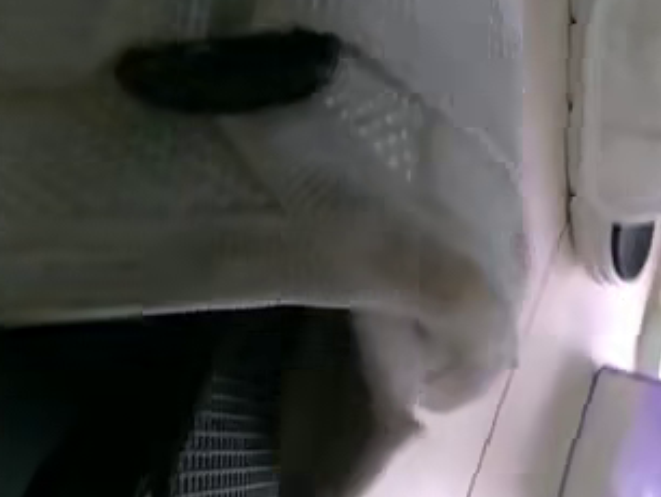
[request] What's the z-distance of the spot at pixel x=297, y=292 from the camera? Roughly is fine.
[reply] Roughly 6 cm.
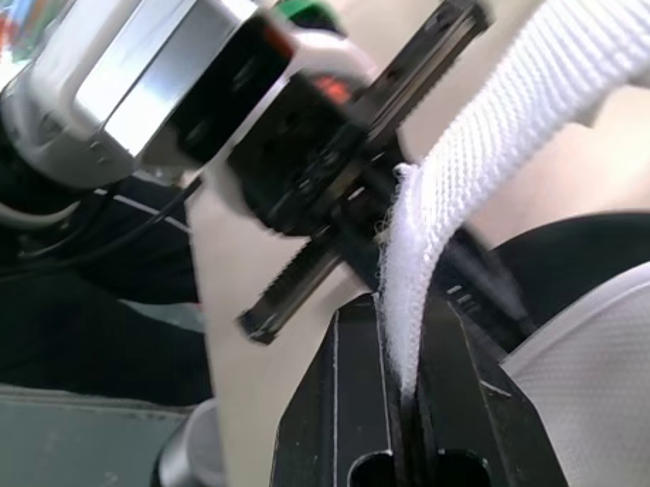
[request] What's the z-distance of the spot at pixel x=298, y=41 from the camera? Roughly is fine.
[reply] Roughly 14 cm.
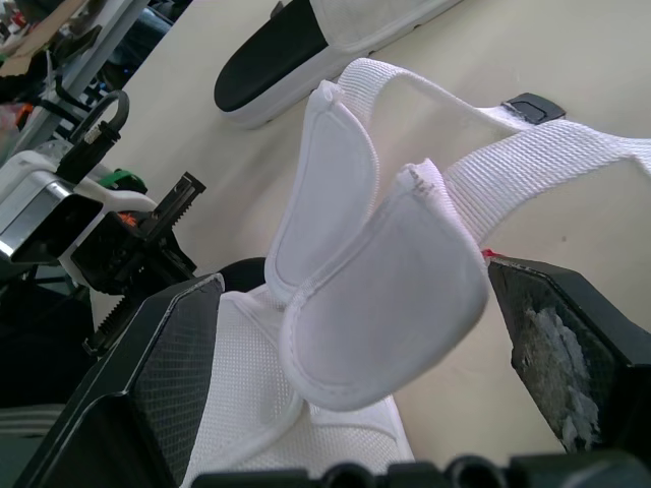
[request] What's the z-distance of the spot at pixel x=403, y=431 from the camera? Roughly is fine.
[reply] Roughly 16 cm.
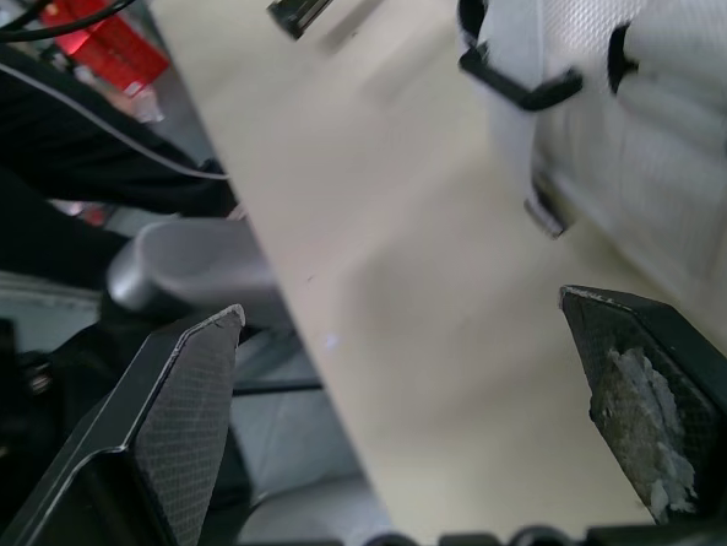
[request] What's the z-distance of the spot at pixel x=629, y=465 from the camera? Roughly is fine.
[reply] Roughly 8 cm.
